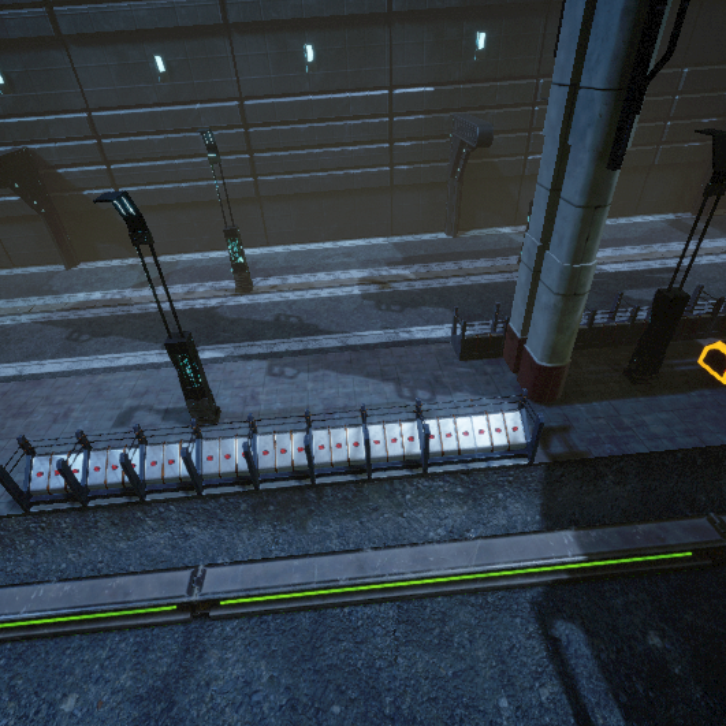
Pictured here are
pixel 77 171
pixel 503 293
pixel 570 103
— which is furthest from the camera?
pixel 77 171

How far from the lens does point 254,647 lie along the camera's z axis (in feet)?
25.0

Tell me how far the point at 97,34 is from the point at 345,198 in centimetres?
1067

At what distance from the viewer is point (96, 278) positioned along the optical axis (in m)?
19.1

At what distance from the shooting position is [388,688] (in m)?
7.03

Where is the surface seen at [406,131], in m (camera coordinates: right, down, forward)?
(1.82, -9.67, 18.82)

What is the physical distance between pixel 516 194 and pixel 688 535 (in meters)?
16.9

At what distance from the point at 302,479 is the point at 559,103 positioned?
9014mm

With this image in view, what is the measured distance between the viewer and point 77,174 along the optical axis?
18.6 metres

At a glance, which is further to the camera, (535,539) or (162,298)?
(162,298)

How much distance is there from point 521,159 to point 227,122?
1266cm

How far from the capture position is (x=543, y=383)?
34.5 feet

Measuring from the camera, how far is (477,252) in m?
19.3

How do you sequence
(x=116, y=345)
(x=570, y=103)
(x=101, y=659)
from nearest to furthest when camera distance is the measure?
(x=101, y=659)
(x=570, y=103)
(x=116, y=345)

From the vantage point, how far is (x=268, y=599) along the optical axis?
26.6ft

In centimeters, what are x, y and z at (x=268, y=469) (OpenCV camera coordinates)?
(-203, 231, 926)

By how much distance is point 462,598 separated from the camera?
818 centimetres

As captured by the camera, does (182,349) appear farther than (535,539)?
Yes

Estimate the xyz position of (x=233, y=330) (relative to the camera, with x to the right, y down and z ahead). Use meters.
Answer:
(-4.41, -1.07, 14.79)

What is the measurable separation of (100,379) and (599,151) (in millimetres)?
13507

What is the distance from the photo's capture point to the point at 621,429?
33.2 feet

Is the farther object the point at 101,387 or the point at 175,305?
the point at 175,305

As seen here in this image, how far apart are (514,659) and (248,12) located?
20.9m
